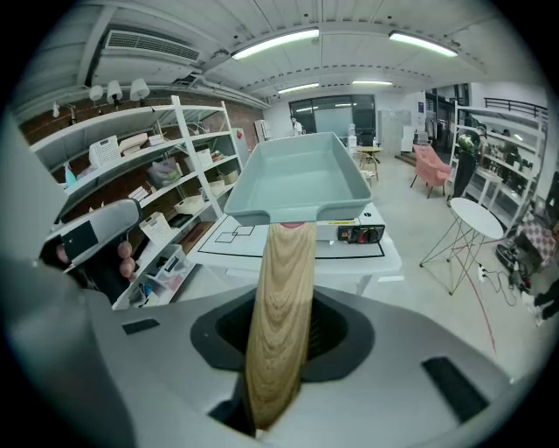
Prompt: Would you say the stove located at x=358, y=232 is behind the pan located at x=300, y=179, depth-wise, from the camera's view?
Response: yes

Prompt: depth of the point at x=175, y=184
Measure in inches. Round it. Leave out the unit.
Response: 44

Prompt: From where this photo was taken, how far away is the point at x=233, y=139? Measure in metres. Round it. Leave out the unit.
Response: 2.08

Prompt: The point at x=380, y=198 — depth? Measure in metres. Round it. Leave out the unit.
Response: 1.99

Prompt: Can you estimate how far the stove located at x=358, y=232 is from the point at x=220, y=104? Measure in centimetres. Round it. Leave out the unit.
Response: 414

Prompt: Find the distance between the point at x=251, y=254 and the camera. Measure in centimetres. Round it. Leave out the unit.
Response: 45

